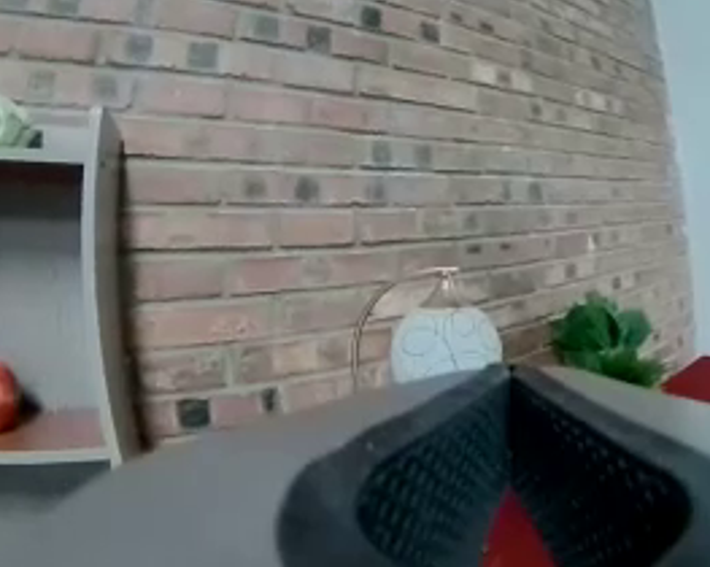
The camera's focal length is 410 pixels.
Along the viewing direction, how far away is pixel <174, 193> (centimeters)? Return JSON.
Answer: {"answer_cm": 53.9}
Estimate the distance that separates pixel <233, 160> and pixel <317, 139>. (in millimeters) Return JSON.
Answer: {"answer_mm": 124}
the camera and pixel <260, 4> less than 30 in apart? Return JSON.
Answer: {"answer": true}
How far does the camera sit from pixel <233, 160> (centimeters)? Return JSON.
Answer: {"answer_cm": 56.0}
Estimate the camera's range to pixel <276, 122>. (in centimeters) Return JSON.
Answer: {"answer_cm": 57.3}
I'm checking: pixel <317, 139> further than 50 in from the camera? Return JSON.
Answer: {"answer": false}
